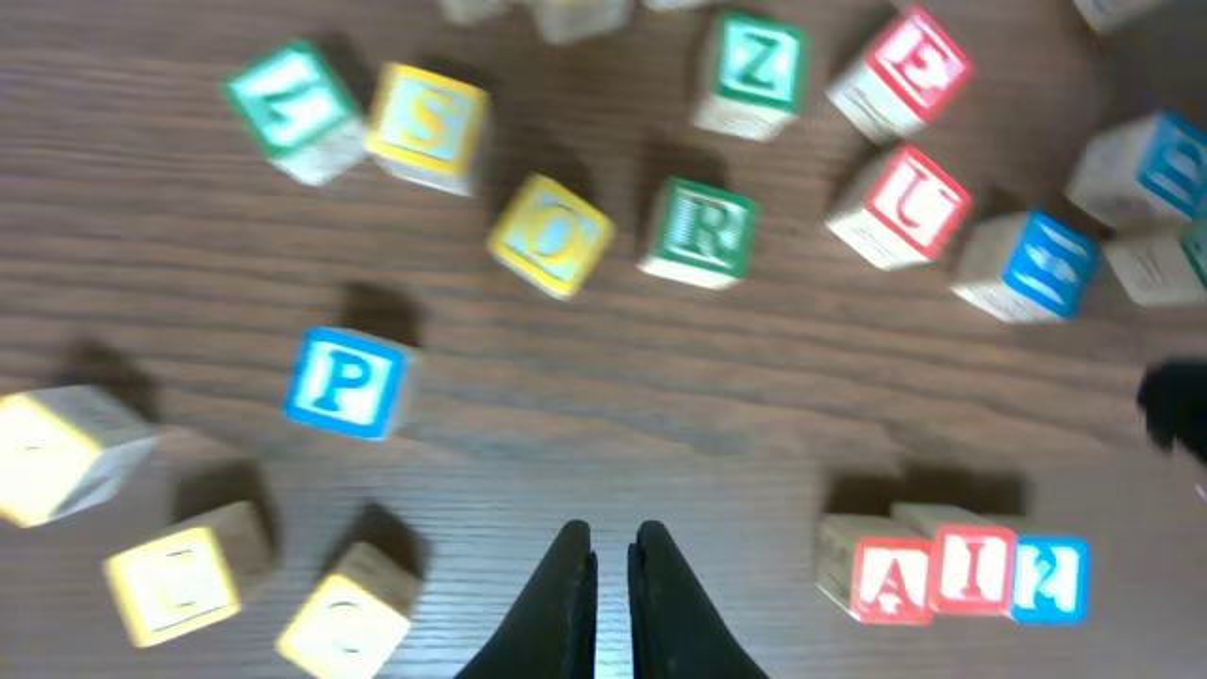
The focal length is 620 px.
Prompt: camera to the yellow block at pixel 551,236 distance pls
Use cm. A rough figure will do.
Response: approximately 20 centimetres

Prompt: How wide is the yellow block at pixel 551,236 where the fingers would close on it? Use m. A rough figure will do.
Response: approximately 0.03 metres

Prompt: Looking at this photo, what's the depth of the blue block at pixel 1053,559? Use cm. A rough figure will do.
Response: approximately 22 centimetres

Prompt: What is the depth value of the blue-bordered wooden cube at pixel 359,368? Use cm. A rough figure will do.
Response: approximately 19 centimetres

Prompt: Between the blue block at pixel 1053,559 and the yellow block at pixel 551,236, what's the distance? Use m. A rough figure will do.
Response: approximately 0.21 metres

